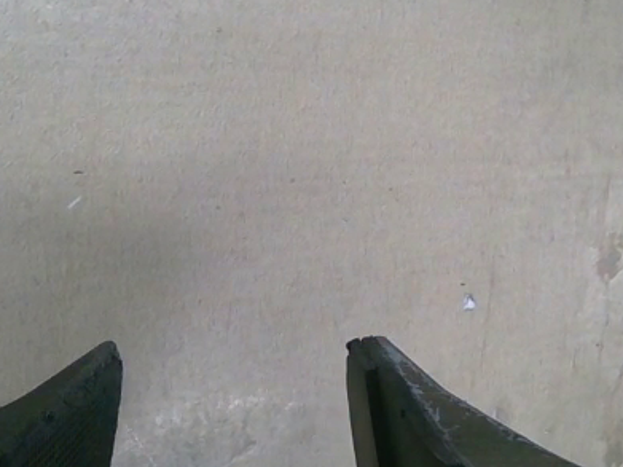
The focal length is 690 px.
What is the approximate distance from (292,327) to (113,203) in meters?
0.065

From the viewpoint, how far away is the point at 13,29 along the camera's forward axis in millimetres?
163

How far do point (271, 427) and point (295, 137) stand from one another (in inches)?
3.40

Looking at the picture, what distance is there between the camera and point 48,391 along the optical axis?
111mm

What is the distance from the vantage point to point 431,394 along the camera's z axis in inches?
4.50

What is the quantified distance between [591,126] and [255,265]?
161 millimetres

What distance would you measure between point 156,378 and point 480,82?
0.498 feet

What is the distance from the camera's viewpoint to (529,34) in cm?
26.1

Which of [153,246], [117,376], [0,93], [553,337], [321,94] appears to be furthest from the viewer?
[553,337]

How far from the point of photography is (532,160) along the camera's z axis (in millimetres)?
262

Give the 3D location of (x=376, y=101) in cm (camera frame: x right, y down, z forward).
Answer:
(2.1, -4.2, 22.2)

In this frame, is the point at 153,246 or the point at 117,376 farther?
the point at 153,246

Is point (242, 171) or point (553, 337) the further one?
point (553, 337)

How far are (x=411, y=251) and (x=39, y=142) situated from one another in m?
0.122

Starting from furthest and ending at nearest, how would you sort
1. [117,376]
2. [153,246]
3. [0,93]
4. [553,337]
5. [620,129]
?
[620,129], [553,337], [153,246], [0,93], [117,376]

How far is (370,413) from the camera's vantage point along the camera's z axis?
122 millimetres

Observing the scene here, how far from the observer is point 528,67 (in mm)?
260

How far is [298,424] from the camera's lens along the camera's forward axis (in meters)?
0.207

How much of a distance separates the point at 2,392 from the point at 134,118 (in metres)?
0.076

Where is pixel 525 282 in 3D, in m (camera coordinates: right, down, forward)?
(0.079, 0.018, 0.259)

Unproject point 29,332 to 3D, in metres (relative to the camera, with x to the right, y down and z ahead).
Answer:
(-0.069, 0.024, 0.165)

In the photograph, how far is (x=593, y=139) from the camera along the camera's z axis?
0.281 meters

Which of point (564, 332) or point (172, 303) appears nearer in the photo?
point (172, 303)
